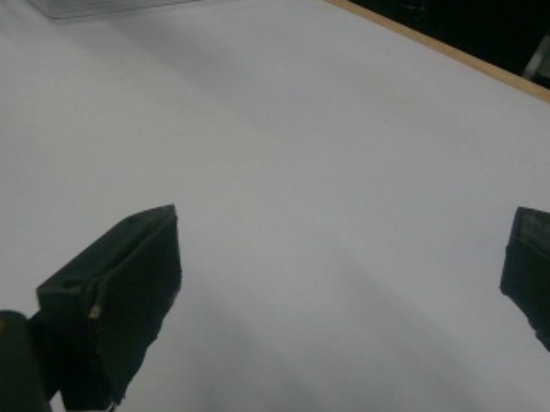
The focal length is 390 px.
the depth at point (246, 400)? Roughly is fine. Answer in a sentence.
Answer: Point (246, 400) is at a depth of 14 cm.
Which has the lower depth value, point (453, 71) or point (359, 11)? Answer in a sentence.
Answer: Depth-wise, of point (453, 71) and point (359, 11), the nearer is point (453, 71).
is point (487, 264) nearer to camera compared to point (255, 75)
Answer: yes
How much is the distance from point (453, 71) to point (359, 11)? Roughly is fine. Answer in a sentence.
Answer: The Euclidean distance from point (453, 71) to point (359, 11) measures 16 cm.
